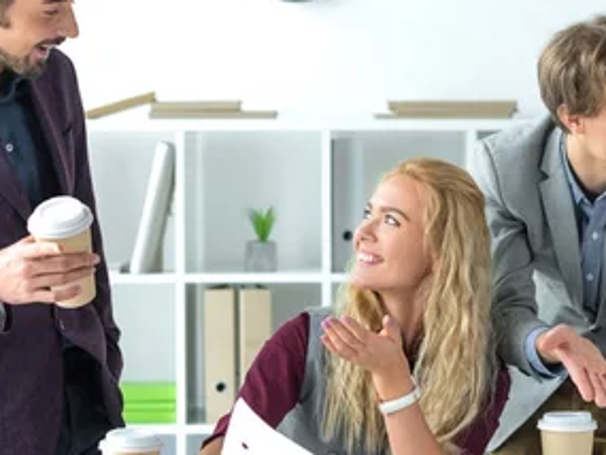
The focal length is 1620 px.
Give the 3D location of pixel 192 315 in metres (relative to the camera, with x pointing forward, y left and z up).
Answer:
(4.27, 0.29, -0.23)

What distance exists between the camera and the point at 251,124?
13.5ft

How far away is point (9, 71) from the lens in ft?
8.45

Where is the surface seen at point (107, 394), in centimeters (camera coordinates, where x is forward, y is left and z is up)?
(266, 32, -27)

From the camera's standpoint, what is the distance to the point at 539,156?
2.80 metres

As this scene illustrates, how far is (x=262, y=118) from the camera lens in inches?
166

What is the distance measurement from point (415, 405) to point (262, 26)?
2.26 metres

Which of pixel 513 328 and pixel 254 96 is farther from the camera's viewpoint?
pixel 254 96

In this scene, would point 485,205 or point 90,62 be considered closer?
point 485,205

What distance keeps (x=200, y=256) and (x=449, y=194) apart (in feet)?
6.19

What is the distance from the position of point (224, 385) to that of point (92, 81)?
0.90m

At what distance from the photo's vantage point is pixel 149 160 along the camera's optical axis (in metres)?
4.47

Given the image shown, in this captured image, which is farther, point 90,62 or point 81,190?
point 90,62

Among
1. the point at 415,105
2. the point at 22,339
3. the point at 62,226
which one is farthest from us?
the point at 415,105

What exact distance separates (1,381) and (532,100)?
7.14 ft

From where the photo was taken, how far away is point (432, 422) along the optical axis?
7.92 feet

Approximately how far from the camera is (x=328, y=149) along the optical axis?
4.14 metres

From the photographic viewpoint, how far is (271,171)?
4.46 meters

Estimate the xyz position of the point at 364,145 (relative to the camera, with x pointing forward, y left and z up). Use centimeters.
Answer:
(441, -17, 22)

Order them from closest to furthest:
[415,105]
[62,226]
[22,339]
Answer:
[62,226], [22,339], [415,105]

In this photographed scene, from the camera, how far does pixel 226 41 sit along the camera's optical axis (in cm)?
437

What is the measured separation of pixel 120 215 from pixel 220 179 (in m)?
0.29

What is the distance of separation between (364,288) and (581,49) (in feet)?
1.80
